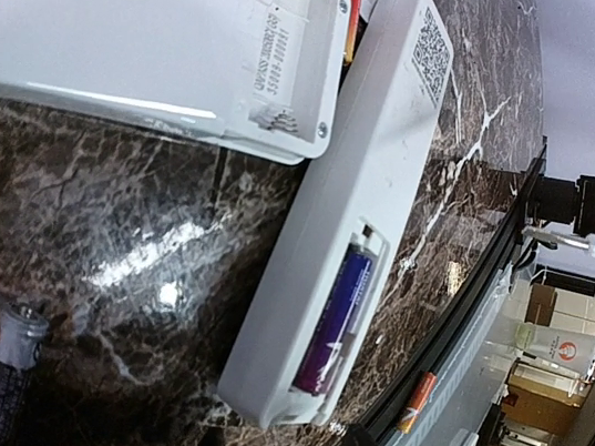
<question>I need to know which is nearer the camera, the point at 561,160 or the point at 17,441.</question>
<answer>The point at 17,441, by the look of it.</answer>
<question>I need to know which is nearer the camera, the point at 59,122 or the point at 494,100.</question>
<answer>The point at 59,122, by the look of it.</answer>
<question>I need to know which is nearer the camera, the point at 393,73 or the point at 102,214.</question>
<answer>The point at 102,214, by the look of it.</answer>
<question>How far off is the point at 373,84 from whoever took this picture?</question>
<answer>I'd estimate 10.5 centimetres.</answer>
